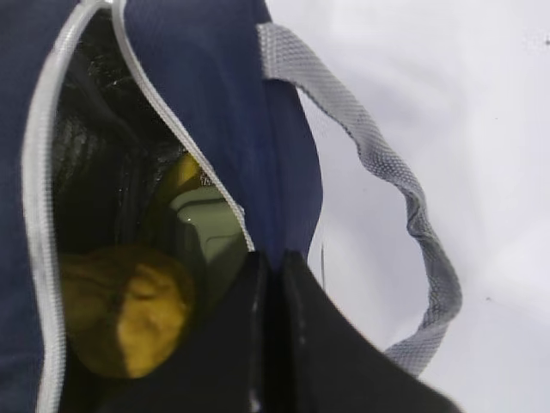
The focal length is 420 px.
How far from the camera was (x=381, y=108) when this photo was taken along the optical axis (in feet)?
1.124

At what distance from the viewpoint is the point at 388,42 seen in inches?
14.07

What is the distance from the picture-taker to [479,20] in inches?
13.79

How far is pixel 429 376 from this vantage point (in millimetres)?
286

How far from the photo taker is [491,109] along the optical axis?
0.330 metres

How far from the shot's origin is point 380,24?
36.3cm

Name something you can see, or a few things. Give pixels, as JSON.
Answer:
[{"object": "green-lidded lunch box", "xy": [210, 232]}, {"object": "yellow-orange pear", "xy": [119, 314]}, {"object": "yellow banana", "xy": [182, 171]}]

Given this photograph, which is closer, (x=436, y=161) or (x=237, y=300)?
(x=237, y=300)

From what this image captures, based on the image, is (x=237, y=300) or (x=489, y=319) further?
(x=489, y=319)

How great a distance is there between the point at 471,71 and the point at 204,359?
0.341 m

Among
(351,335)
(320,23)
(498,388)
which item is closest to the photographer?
(351,335)

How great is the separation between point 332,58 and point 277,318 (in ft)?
0.981

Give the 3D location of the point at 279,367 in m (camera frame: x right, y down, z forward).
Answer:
(0.001, 0.041, 0.097)

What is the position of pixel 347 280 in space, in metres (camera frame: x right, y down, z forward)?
(0.052, 0.066, 0.309)

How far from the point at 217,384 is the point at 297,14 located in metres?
0.367

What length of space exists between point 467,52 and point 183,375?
35.5 cm

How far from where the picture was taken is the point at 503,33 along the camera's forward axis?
34.4 cm

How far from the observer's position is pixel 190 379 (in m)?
0.064
